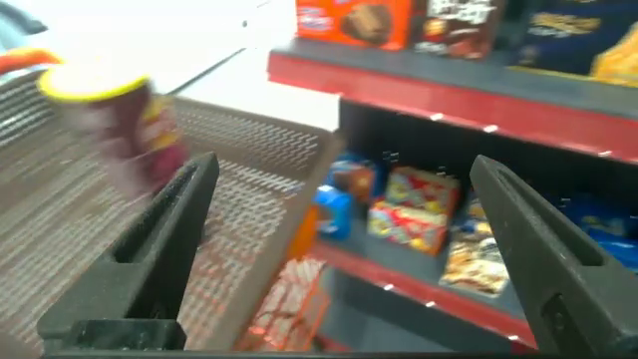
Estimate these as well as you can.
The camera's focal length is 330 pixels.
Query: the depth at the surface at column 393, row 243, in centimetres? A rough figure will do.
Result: 71 cm, roughly.
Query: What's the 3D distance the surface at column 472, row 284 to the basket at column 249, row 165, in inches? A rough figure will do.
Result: 18 in
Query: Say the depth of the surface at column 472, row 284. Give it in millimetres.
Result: That's 608 mm.
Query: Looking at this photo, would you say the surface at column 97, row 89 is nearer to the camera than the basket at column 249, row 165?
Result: yes
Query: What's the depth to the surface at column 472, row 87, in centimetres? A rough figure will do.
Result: Roughly 38 cm from the viewpoint.
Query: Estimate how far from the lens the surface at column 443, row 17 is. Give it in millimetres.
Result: The camera is 405 mm from the surface at column 443, row 17.
